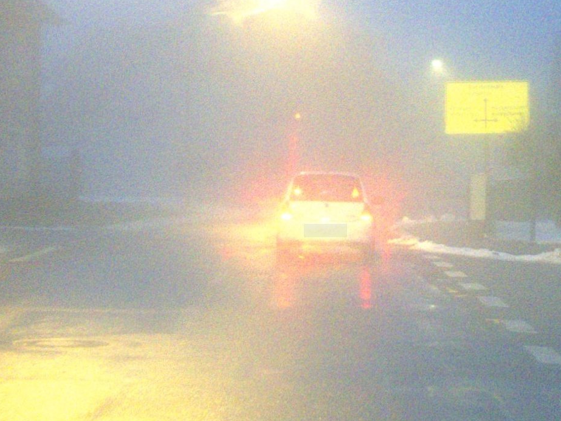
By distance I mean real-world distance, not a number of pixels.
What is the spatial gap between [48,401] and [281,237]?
1939 cm

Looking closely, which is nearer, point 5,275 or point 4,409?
point 4,409

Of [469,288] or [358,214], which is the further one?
[469,288]

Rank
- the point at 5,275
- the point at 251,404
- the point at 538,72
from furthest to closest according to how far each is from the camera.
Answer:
1. the point at 538,72
2. the point at 5,275
3. the point at 251,404

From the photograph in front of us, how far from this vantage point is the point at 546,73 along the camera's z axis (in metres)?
67.4

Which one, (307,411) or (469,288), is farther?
(469,288)

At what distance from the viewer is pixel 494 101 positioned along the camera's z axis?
67.9 m

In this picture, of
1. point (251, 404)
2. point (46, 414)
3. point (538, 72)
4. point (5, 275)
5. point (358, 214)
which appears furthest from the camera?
point (538, 72)

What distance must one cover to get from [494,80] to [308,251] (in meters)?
36.2

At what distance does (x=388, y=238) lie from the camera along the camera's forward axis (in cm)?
3257

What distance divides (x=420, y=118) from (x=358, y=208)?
36.0 m

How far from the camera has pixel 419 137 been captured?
224ft

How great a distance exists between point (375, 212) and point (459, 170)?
35.8 meters

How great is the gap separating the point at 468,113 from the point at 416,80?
2.04 meters

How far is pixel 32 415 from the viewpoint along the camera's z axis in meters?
12.5

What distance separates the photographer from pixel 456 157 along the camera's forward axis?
68.1 metres

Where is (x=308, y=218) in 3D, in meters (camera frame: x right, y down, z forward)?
(0.44, 0.12, 32.62)

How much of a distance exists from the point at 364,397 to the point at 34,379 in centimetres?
235

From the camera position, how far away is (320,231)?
32482 millimetres

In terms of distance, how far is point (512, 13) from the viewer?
222 feet

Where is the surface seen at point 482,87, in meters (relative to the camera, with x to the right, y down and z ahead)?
(6.60, -4.01, 68.00)

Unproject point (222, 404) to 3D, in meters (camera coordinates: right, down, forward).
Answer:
(-0.37, 1.24, 13.44)

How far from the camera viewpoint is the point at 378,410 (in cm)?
1327
